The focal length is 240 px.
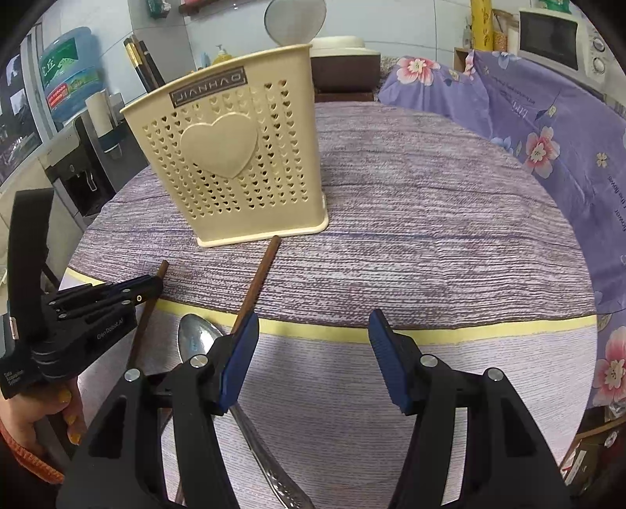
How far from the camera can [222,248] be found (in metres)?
0.219

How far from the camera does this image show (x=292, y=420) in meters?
0.118

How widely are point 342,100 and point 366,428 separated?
2.436 feet

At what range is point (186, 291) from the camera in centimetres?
19.1

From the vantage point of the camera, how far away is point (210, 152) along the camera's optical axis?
0.148 metres

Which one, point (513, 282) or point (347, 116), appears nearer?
point (513, 282)

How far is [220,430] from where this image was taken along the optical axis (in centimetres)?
11.5

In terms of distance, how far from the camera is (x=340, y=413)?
118 mm

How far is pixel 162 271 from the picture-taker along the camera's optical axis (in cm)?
20.6

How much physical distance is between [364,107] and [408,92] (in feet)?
0.794

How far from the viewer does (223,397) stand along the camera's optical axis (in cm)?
6.4

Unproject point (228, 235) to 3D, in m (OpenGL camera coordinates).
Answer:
(-0.081, 0.017, -0.217)

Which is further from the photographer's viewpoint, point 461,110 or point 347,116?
point 461,110

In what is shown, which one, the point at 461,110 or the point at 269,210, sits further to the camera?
the point at 461,110

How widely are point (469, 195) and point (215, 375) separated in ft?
0.920

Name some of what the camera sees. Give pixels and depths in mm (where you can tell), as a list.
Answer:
- cream utensil holder (234, 164): 158 mm
- purple striped tablecloth (430, 235): 196 mm
- metal spoon (196, 338): 146 mm
- microwave (560, 35)
- floral purple cover (547, 129)

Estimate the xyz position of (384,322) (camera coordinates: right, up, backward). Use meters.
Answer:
(0.032, -0.031, -0.103)
